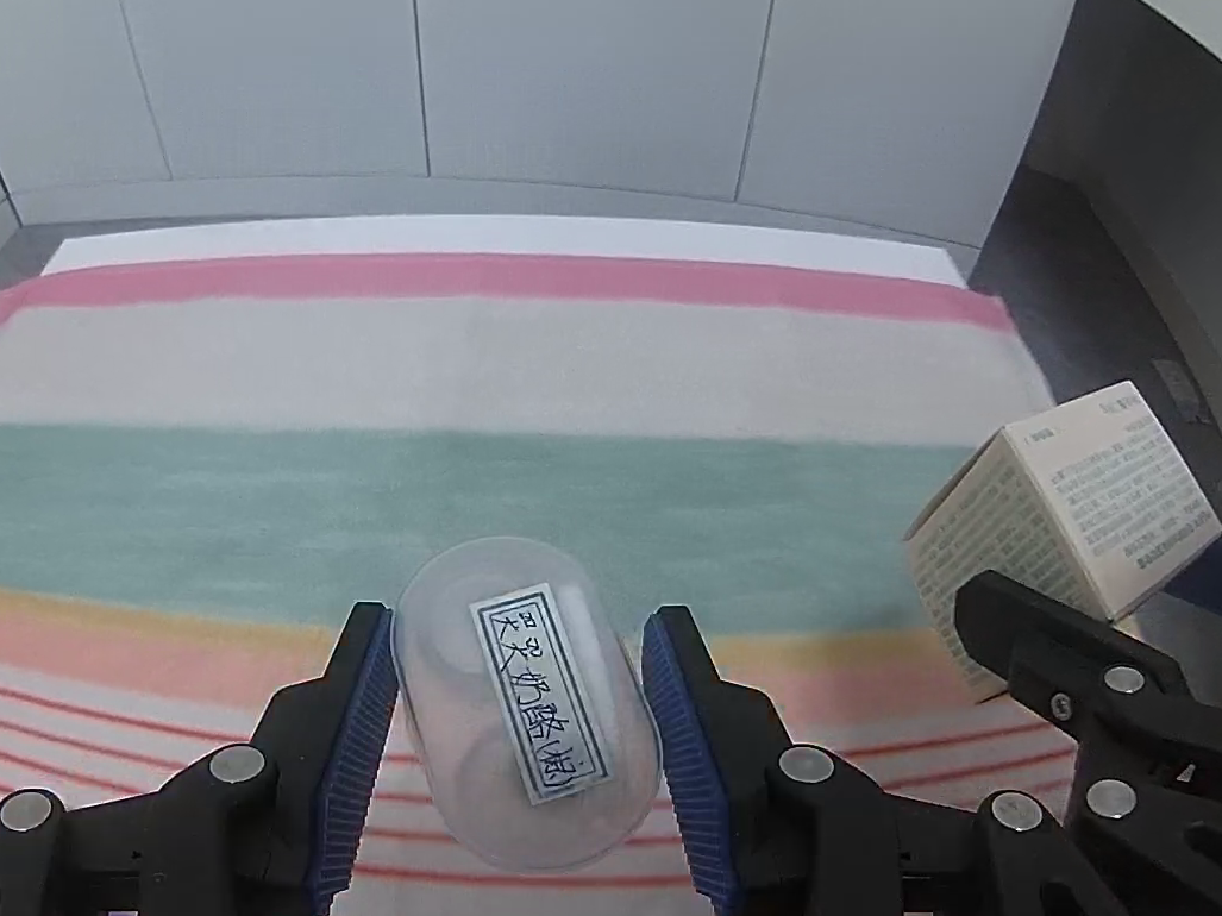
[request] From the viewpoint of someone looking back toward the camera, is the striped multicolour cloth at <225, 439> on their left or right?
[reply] right
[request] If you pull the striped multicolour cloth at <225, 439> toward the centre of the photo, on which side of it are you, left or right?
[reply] right
